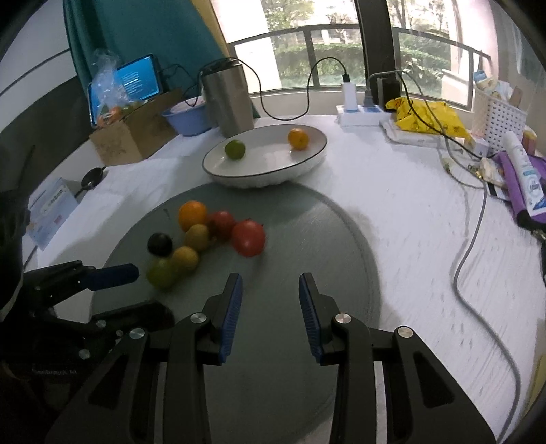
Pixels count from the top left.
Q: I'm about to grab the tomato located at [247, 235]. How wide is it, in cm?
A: 2.9 cm.
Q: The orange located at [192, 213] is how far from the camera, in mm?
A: 207 mm.
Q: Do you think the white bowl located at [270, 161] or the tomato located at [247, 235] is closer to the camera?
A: The tomato.
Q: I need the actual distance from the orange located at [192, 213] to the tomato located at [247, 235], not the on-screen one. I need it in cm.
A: 7.5 cm.
